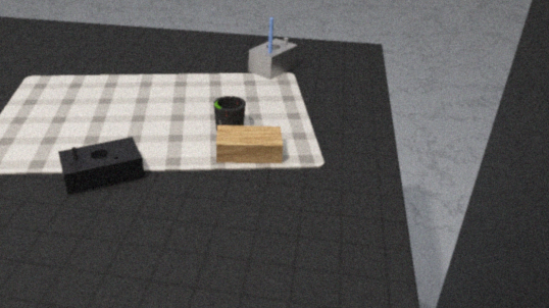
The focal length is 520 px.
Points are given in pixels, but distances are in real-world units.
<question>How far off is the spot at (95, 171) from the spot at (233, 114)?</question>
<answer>166 mm</answer>
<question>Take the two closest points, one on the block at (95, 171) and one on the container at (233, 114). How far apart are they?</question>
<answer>100 mm</answer>
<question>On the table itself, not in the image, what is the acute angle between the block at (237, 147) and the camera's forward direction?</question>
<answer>85 deg</answer>
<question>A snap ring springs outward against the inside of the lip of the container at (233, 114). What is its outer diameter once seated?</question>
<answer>29 mm</answer>
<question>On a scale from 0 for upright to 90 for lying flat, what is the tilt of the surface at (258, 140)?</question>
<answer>88 deg</answer>
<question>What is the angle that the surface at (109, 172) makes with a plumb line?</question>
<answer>0 deg</answer>
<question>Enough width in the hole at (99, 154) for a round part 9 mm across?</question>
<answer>yes</answer>
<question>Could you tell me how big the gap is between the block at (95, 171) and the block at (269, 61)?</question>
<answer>251 mm</answer>
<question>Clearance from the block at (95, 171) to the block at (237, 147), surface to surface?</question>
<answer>77 mm</answer>
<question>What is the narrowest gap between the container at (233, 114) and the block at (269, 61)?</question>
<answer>128 mm</answer>
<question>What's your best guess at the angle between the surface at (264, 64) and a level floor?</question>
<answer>90 deg</answer>
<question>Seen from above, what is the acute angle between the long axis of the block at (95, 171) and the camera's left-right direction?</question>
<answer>26 deg</answer>
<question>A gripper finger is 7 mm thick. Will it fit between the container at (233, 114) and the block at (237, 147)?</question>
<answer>yes</answer>
